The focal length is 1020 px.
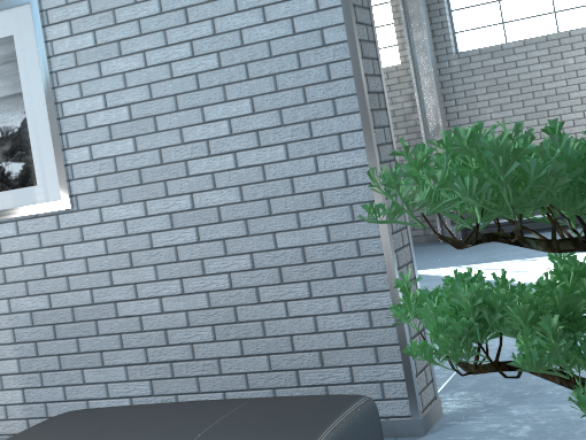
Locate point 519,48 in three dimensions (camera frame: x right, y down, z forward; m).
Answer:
(2.42, -1.83, 10.95)

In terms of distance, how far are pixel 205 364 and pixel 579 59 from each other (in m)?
7.49

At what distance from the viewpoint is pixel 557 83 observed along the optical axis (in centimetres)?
1085

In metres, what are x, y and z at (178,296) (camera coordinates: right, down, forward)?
(-0.50, 0.34, 4.47)

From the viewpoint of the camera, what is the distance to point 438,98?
11.0 meters

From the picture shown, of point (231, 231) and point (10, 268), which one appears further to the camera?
point (10, 268)

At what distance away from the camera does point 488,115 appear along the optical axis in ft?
36.6

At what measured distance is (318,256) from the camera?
4203 millimetres

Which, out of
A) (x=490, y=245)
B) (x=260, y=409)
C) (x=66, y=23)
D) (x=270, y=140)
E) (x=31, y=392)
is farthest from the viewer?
(x=490, y=245)

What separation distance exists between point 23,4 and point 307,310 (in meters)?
1.91

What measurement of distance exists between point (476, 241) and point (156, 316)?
3.87 meters

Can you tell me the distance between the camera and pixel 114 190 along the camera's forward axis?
4.53m

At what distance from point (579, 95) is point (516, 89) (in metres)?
0.65

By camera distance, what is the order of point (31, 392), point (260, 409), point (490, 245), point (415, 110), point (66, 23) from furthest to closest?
point (415, 110), point (490, 245), point (31, 392), point (66, 23), point (260, 409)

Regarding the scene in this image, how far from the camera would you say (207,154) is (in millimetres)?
4339

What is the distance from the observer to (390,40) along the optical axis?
11.7 meters

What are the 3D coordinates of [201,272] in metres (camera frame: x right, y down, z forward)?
(-0.40, 0.23, 4.41)

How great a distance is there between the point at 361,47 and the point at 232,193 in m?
0.82

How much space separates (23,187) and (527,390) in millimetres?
2442

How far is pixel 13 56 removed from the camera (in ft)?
15.2

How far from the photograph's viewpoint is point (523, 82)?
36.0 ft

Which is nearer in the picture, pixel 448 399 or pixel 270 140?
pixel 270 140

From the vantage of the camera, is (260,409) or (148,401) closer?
(260,409)
